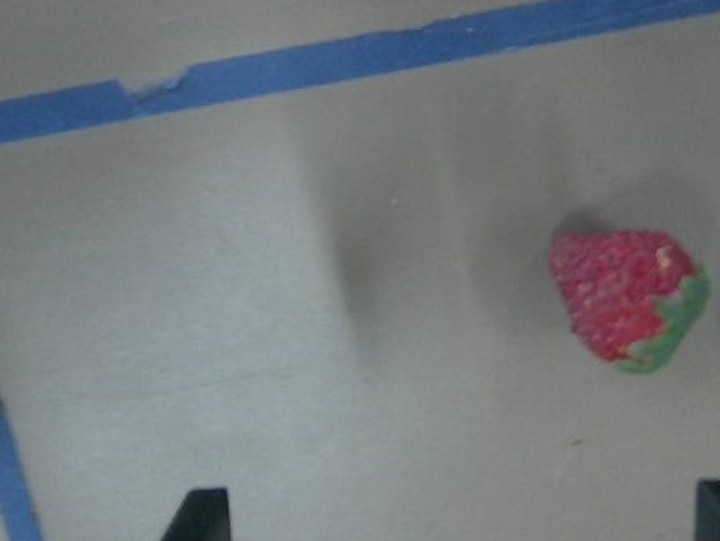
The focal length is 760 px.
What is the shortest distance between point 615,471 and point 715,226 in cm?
7.1

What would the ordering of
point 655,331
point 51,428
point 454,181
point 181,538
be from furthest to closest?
point 51,428, point 454,181, point 655,331, point 181,538

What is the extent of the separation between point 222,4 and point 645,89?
4.03 inches

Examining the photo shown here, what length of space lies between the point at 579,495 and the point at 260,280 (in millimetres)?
104

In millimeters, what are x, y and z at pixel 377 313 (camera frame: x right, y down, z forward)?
(4, 11, 196)

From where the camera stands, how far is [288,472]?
0.684 ft

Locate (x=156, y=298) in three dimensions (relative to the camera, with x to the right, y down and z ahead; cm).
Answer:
(-5.1, 0.7, 19.7)

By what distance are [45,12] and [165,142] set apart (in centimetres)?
4.0

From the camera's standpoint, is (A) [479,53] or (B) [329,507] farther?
(B) [329,507]

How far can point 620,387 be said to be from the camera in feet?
0.653

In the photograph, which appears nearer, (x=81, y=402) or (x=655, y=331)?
(x=655, y=331)

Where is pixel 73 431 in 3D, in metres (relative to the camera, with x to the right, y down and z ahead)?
(-0.075, 0.042, 0.208)

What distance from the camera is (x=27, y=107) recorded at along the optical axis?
0.185 meters

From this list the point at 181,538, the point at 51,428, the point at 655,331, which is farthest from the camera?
the point at 51,428

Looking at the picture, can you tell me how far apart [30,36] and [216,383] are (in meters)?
0.096

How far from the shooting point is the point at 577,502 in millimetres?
208

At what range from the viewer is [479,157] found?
184mm

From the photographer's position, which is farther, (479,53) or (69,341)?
(69,341)

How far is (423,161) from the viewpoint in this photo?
18.5cm

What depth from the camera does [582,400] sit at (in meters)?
0.200

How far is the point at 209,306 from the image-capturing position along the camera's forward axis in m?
0.197

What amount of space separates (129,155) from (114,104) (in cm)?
1.3

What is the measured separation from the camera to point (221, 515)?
142 millimetres
